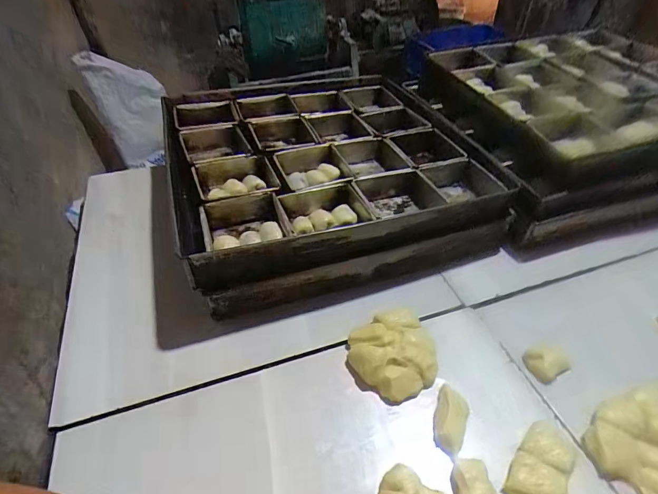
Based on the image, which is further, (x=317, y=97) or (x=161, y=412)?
(x=317, y=97)

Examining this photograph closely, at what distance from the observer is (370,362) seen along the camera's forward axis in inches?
16.94

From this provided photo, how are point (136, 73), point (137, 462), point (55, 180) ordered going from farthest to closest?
point (136, 73) > point (55, 180) > point (137, 462)

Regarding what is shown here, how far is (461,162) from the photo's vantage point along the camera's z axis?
2.052 feet

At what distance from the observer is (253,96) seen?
80.1cm

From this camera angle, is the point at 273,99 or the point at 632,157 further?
the point at 273,99

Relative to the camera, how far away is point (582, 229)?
61.5 cm

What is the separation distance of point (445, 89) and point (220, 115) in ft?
1.47

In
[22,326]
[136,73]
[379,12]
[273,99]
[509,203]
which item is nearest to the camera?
[509,203]

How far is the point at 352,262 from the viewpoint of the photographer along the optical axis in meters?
0.51

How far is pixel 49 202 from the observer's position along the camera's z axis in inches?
54.14

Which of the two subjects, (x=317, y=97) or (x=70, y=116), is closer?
(x=317, y=97)

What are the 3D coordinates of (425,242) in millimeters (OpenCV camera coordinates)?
(132, -6, 538)

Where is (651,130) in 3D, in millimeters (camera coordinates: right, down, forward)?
(503, -182, 616)

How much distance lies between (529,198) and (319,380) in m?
0.38

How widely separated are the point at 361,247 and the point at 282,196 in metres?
0.13

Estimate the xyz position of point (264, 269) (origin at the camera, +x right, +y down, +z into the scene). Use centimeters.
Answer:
(-7.5, 2.7, 46.4)

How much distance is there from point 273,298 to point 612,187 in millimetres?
506

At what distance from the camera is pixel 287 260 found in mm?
468

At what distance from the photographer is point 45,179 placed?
4.747ft

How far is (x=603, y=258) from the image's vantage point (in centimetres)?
59.3

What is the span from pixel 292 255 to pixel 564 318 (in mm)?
415

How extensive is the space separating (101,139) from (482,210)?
2119mm
